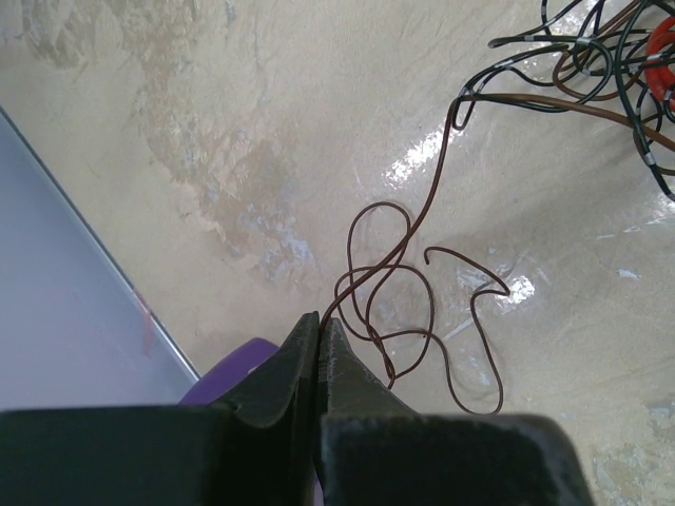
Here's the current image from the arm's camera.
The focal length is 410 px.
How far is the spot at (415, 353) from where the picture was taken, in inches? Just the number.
9.5
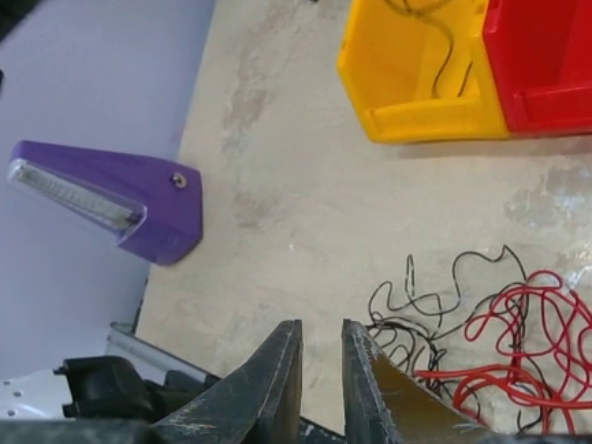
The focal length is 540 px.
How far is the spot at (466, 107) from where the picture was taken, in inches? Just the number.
13.5
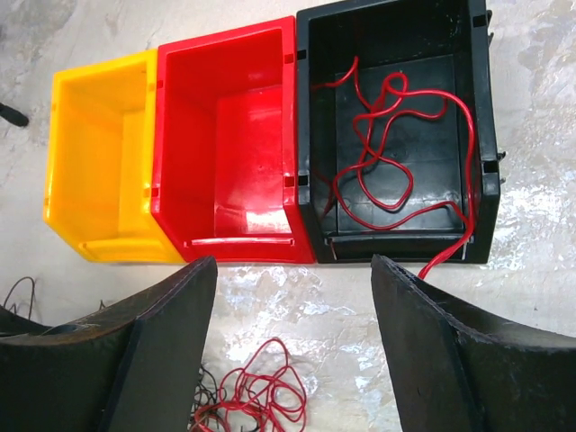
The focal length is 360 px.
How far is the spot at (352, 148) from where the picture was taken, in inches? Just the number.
11.9
